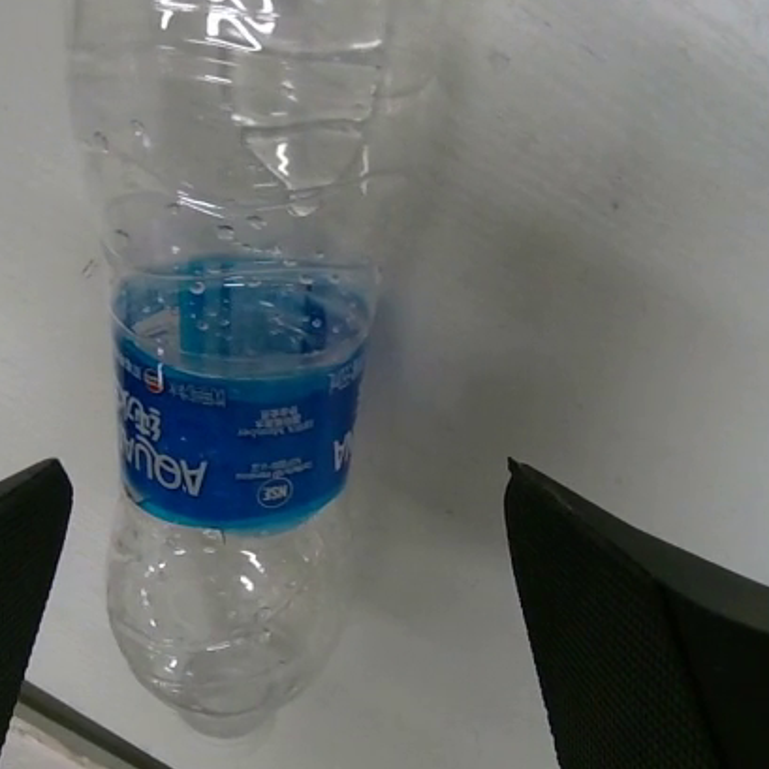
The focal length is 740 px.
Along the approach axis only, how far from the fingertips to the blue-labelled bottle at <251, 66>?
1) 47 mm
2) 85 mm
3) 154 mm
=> 2
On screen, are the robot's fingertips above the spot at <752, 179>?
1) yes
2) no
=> 2
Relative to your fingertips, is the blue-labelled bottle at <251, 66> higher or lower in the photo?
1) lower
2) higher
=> 2
